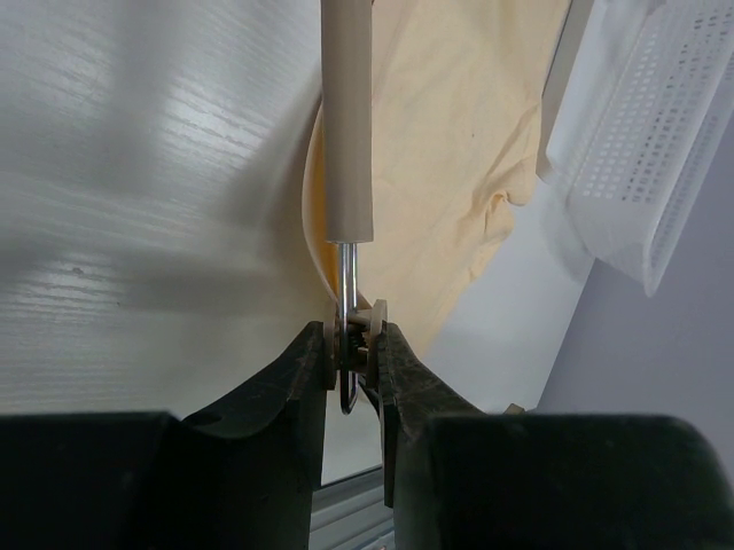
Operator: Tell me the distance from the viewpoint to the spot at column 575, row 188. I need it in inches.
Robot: 21.1 in.
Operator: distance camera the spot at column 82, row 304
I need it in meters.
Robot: 0.158 m.
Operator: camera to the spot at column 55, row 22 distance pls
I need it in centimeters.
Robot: 12.8 cm.
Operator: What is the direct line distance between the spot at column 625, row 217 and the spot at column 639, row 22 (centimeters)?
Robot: 25.0 cm.
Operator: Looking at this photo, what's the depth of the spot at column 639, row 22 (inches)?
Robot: 21.1 in.
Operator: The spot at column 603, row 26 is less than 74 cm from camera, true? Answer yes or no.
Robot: Yes.
